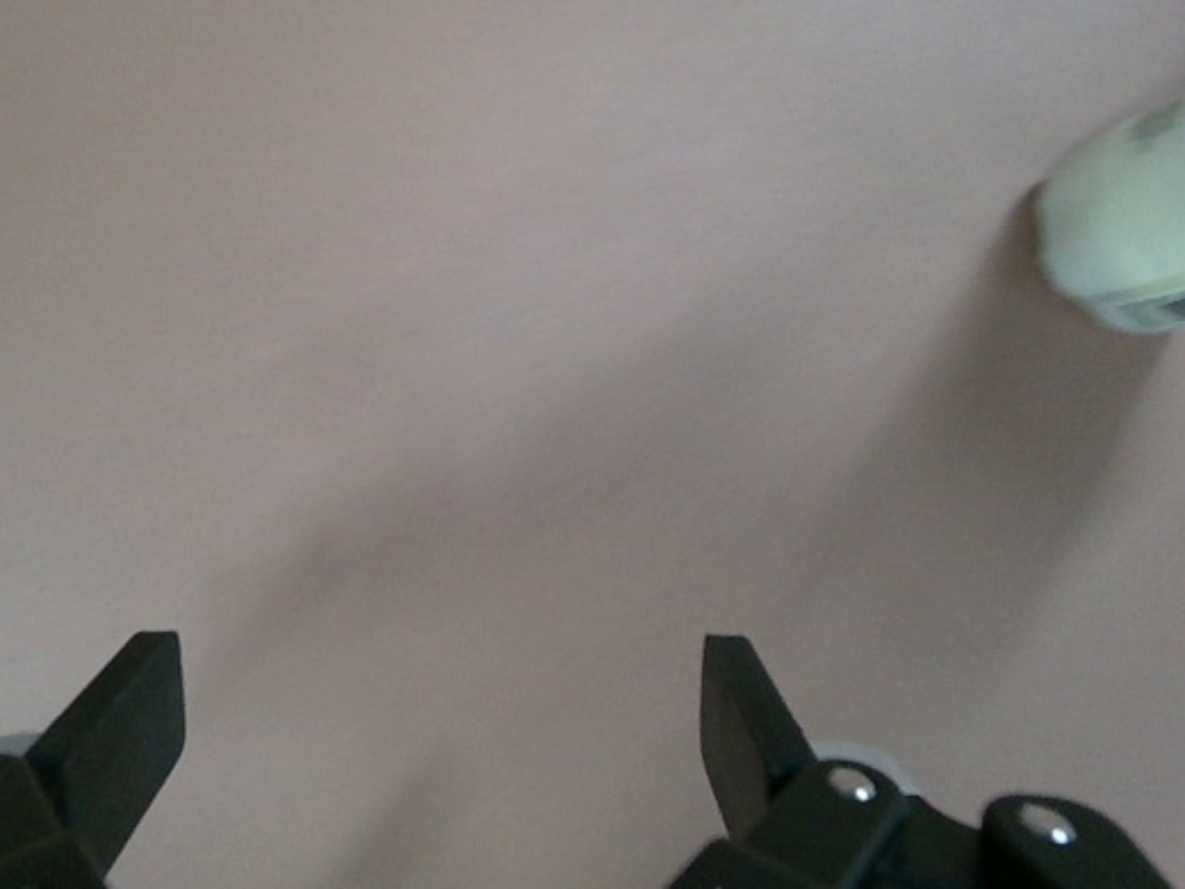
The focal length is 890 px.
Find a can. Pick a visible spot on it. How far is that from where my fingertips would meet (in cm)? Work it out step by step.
Where the fingertips would meet: pixel (441, 685), depth: about 16.4 cm
Can: pixel (1136, 217), depth: about 27.7 cm
Ahead = object depth - fingertip depth = 27.7 - 16.4 = 11.3 cm
Right of the fingertips: about 21.3 cm
Down from the fingertips: about -10.5 cm
Total distance = sqrt(ahead^2 + right^2 + down^2) = sqrt(11.3^2 + 21.3^2 + (-10.5)^2) = 26.3 cm
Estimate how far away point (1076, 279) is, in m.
0.305
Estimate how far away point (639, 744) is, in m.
0.256
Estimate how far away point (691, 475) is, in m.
0.276
